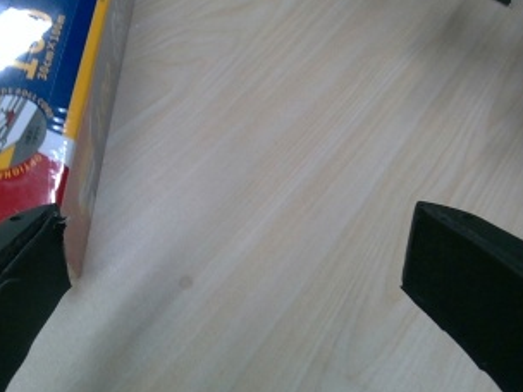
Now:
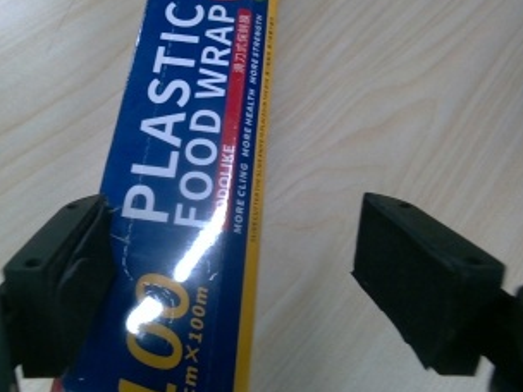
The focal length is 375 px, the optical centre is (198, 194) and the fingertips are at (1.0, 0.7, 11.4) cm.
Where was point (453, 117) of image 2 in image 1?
[295, 4]
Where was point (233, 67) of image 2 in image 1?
out of view
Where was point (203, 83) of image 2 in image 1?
out of view
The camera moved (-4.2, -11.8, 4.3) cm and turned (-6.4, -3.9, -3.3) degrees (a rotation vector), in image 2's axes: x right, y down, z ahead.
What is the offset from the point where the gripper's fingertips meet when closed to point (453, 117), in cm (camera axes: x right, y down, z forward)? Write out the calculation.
In image 1: (295, 4)
Lens distortion: small
Without the rotation = (295, 4) rotated by (6.4, 3.9, 3.3) degrees = (343, -50)
Shift in y = -50 - 117 = -167 px
Pixels from centre = -50 - 194 = -244 px
Depth = (focal length * move down - pixels from centre * move ahead) / shift = (375 * (-11.8) - (-244) * 4.3) / (-167) = (-4425 - (-1049.2)) / (-167) = -3375.8 / (-167) = 20.2 cm
Right of the camera: about 13.9 cm
Down from the camera: about -4.2 cm
From the fingertips = (right, down, depth) - fingertips = (13.9, -4.2, 20.2) - (1.0, 0.7, 11.4) = (12.9, -4.9, 8.8) cm
Is that point where the fingertips would close? no
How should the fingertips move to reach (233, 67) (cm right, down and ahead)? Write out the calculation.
In image 1: out of view, so can't triangulate
Depth: about 14.0 cm
Right of the camera = (x - centre x) * depth / focal length = (233 - 198) * 14.0 / 375 = 1.3 cm
Down from the camera = (y - centre y) * depth / focal length = (67 - 194) * 14.0 / 375 = -4.7 cm
From the fingertips = (right, down, depth) - fingertips = (1.3, -4.7, 14.0) - (1.0, 0.7, 11.4) = (0.3, -5.4, 2.6) cm
Is that point where the fingertips would close? no
